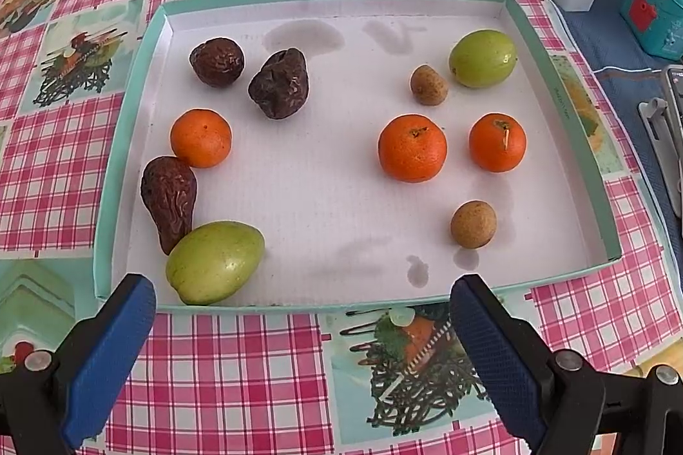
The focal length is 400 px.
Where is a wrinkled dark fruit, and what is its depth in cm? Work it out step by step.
Pixel: (278, 86)
Endpoints: (264, 64), (303, 103)
Apparent span = sqrt((303 - 264)^2 + (103 - 64)^2) = 55 px
Physical span: about 3.4 cm
Depth = focal length * physical span / apparent span = 400 * 3.4 / 55 = 24.7 cm
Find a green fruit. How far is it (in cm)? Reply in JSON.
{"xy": [213, 261], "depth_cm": 17.9}
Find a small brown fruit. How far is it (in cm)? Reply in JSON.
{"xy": [475, 223], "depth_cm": 19.3}
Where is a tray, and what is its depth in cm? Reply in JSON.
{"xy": [350, 234], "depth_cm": 21.5}
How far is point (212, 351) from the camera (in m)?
0.19
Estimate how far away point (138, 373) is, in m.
0.18
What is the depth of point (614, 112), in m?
0.25
